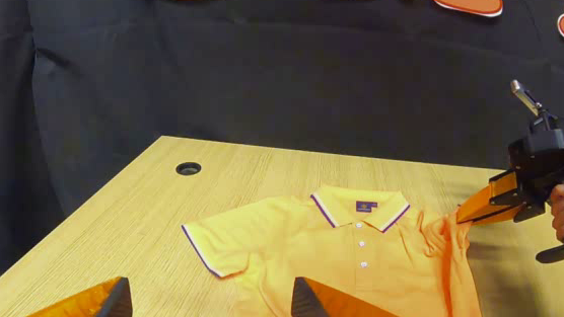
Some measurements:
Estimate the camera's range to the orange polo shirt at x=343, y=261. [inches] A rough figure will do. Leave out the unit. 18
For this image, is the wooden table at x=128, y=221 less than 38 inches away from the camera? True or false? True
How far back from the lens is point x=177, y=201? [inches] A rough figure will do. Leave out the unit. 23
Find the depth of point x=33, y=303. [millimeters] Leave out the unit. 314
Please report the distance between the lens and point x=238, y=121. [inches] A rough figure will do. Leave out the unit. 29
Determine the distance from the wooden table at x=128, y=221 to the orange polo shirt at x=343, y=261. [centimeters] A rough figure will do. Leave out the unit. 37
